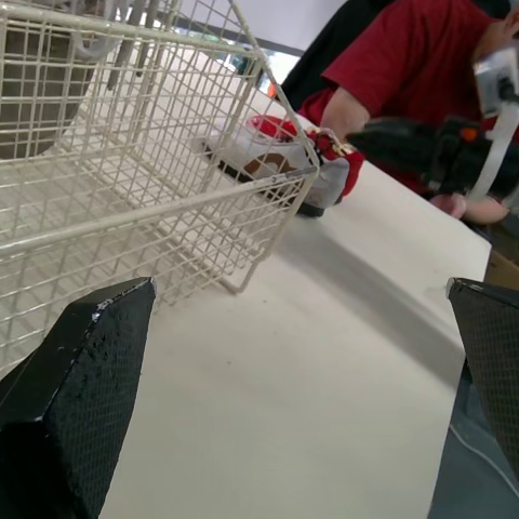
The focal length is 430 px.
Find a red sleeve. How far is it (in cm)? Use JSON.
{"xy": [386, 54], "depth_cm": 85.6}
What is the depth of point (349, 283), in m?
0.38
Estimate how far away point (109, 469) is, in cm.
7.4
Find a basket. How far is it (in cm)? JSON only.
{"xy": [67, 183], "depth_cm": 29.8}
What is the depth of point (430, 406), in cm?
30.1
